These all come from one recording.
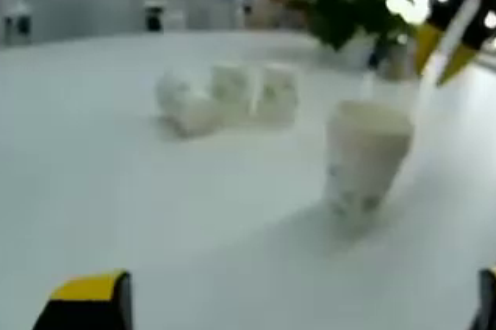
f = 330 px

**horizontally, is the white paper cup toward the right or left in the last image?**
right

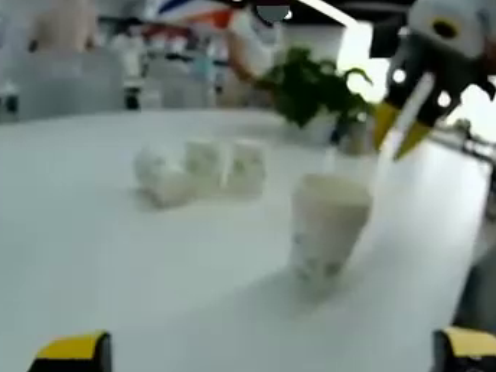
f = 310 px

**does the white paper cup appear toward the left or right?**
right

